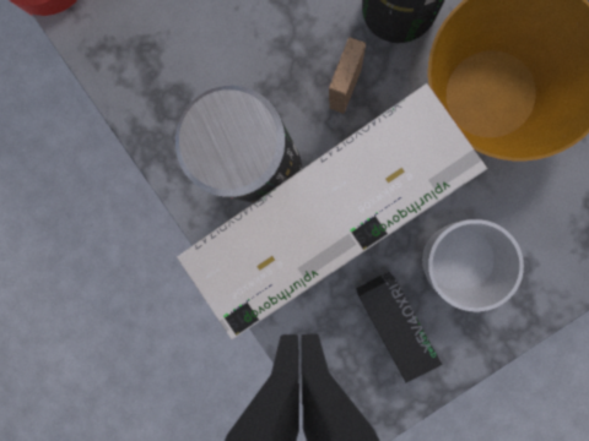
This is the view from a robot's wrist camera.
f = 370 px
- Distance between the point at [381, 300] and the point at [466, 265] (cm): 8.6
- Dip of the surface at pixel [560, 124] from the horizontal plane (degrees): 63
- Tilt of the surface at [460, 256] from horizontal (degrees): 0
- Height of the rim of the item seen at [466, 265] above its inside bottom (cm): 3.7
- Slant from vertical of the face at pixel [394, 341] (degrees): 90
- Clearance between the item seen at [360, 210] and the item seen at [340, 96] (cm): 3.7
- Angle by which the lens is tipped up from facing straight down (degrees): 6
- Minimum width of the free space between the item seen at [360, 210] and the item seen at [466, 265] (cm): 2.9
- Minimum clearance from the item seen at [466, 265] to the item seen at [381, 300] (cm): 2.3
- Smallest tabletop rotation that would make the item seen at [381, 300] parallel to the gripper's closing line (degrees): 62
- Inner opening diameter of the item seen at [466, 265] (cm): 6.5
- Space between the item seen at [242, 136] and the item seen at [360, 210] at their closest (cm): 0.4
